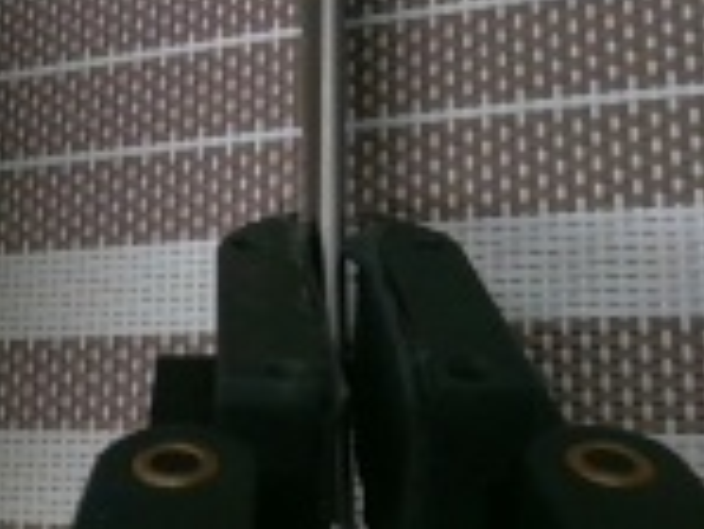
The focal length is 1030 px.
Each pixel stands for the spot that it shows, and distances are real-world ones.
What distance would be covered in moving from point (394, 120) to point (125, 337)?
0.042 m

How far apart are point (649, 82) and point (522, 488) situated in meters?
0.054

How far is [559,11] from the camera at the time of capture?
11.5 cm

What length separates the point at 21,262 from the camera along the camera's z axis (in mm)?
130

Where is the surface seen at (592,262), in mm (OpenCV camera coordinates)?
(24, 0, 109)

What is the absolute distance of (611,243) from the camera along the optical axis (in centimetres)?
10.9

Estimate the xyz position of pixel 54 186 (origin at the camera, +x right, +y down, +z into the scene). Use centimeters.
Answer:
(-3.9, -1.0, 13.0)

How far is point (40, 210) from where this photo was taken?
0.428ft

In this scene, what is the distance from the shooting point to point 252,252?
9.1cm

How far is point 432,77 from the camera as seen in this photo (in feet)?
0.385

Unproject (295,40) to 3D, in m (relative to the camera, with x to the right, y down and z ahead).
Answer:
(-0.007, -0.027, 0.123)

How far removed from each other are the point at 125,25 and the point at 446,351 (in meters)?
0.075

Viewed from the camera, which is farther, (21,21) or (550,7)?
(21,21)

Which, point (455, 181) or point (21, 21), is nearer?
point (455, 181)

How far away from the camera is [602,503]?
0.069 metres

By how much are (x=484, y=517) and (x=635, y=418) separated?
3.4 centimetres

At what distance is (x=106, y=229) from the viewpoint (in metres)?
0.127

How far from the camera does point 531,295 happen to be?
11.1 cm
